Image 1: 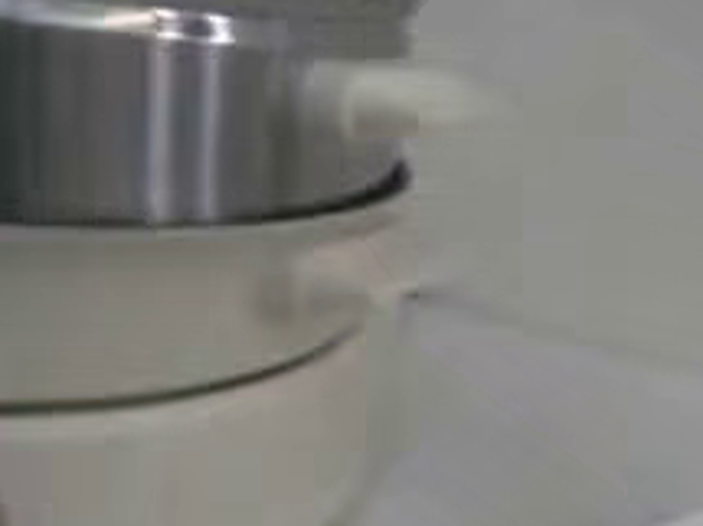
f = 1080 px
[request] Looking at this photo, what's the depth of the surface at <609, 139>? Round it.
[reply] about 68 centimetres
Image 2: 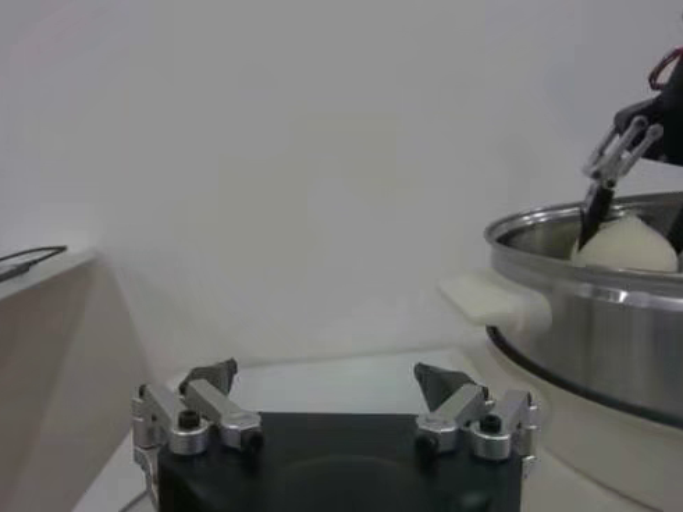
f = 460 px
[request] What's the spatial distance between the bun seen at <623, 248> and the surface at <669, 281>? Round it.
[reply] about 19 centimetres
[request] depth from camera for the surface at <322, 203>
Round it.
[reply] about 64 centimetres
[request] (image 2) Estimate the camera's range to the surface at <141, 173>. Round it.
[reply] about 63 centimetres
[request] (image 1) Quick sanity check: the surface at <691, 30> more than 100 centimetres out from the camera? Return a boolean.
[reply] false
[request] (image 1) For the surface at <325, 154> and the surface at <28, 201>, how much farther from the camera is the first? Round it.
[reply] about 5 centimetres
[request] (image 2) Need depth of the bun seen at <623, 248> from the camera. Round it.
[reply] about 38 centimetres
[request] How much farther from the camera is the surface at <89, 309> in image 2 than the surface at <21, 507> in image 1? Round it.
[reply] 32 centimetres
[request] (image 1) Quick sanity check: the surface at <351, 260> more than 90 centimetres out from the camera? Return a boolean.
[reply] false
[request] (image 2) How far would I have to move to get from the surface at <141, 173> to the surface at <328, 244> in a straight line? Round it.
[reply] about 28 centimetres
